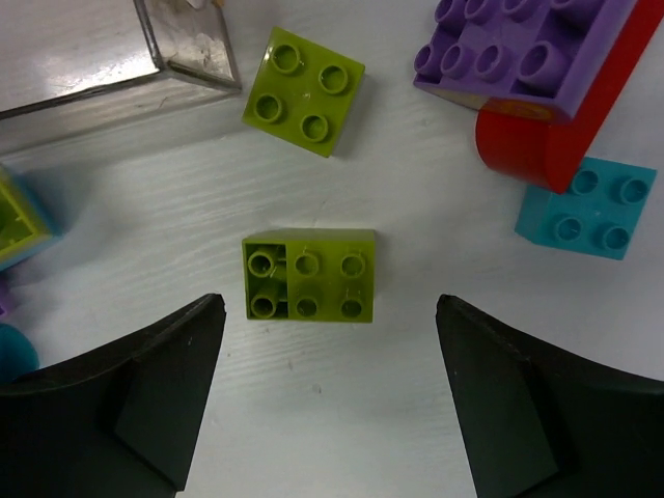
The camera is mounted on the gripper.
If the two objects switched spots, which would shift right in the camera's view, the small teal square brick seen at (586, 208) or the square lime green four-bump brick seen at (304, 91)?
The square lime green four-bump brick.
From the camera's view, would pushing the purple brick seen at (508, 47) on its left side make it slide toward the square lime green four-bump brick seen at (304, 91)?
No.
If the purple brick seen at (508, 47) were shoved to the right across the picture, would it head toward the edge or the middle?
The edge.
